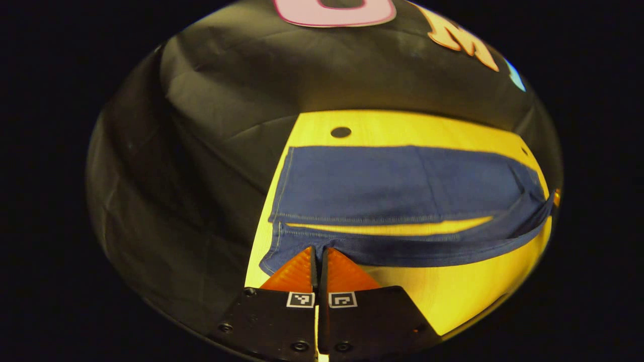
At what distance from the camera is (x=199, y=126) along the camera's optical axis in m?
0.379

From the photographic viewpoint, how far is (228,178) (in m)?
0.555

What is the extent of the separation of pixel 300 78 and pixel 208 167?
1.516 ft

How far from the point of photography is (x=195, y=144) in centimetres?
41.5

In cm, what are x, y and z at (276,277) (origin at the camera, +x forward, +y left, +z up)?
(8.3, 2.9, -6.6)

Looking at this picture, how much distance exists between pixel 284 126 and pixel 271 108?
0.078 meters

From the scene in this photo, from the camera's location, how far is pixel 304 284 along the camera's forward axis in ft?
0.247

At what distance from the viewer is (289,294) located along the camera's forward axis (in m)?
0.061

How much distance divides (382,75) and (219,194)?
0.680m

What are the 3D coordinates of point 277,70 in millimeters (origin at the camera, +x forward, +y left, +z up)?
(270, 102, 296)

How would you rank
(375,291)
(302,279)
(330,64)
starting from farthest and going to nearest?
(330,64) → (302,279) → (375,291)

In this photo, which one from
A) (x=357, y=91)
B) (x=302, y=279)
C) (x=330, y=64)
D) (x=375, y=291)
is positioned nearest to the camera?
(x=375, y=291)

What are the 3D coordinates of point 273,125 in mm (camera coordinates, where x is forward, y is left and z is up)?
(441, 145, 203)

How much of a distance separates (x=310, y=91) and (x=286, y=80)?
0.070 meters

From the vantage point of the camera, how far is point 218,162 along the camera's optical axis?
507 millimetres

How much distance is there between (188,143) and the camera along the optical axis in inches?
15.41

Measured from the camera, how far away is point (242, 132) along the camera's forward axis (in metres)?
0.445

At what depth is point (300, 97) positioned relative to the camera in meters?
0.364

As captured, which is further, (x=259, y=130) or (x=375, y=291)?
(x=259, y=130)

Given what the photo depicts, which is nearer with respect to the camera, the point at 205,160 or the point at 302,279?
the point at 302,279

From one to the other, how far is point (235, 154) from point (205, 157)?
4.63 inches

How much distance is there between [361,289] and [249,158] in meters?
0.571

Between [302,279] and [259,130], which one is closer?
[302,279]
